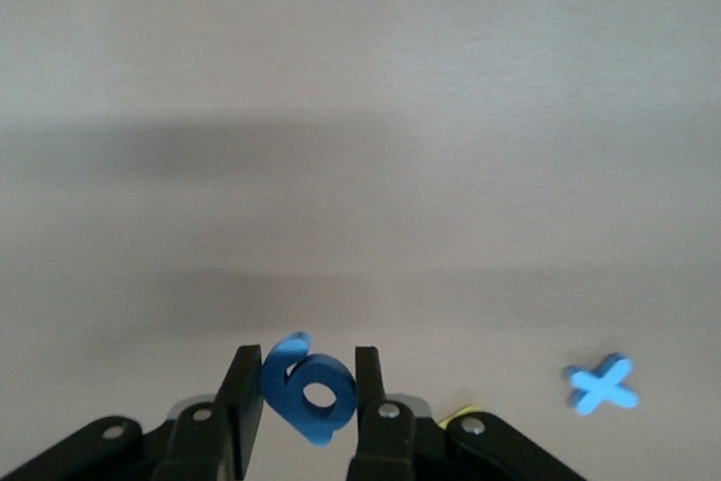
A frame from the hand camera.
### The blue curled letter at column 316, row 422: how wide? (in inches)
It measures about 1.2in.

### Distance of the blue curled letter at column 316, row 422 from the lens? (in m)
Estimated at 0.146m.

